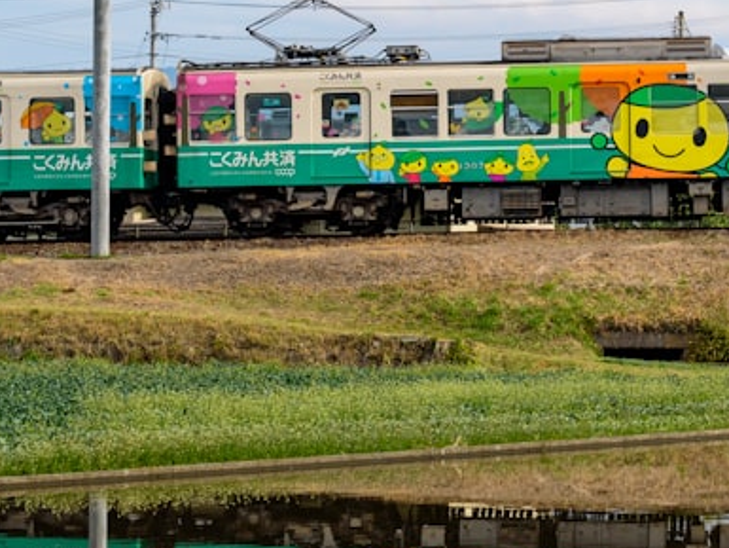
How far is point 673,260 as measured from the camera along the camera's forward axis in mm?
41628

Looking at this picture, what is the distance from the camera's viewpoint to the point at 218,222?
52837 mm

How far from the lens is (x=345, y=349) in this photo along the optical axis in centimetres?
3531

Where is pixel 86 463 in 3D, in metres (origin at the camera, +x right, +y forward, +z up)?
(-2.70, 21.96, -1.83)

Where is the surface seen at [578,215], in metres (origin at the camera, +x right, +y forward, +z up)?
(4.47, 46.67, 1.22)

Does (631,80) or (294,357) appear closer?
(294,357)

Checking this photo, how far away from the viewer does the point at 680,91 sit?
45447 mm

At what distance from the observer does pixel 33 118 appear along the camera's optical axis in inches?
1876

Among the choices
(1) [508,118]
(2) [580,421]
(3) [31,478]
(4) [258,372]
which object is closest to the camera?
(3) [31,478]

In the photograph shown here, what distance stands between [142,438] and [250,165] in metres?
24.3

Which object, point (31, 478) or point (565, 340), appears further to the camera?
point (565, 340)

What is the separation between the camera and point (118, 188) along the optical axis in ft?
157

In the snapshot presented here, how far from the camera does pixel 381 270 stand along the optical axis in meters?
41.3

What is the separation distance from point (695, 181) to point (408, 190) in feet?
20.1

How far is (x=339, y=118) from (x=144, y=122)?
4.35 metres

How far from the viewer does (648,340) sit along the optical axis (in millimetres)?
39206

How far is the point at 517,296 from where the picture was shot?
40.2 metres

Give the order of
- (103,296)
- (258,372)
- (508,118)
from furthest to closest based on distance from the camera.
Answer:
(508,118) > (103,296) > (258,372)

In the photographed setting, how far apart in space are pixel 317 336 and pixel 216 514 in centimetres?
1619

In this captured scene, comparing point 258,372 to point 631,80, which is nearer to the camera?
point 258,372

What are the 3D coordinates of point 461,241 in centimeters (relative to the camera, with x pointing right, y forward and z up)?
(190, 4393, 63)

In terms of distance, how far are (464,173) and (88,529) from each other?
1117 inches

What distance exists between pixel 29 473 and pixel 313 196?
26423 millimetres
